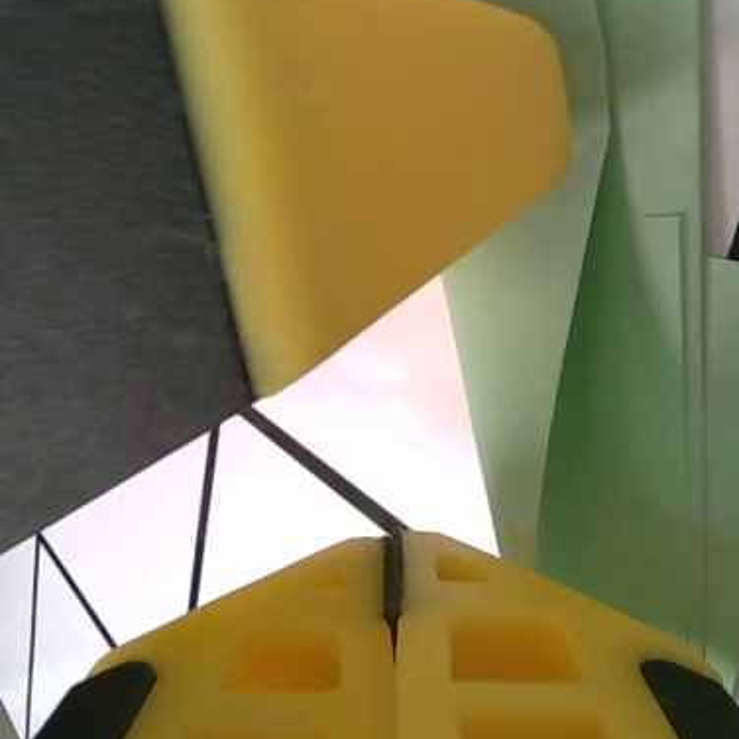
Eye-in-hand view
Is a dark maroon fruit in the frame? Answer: no
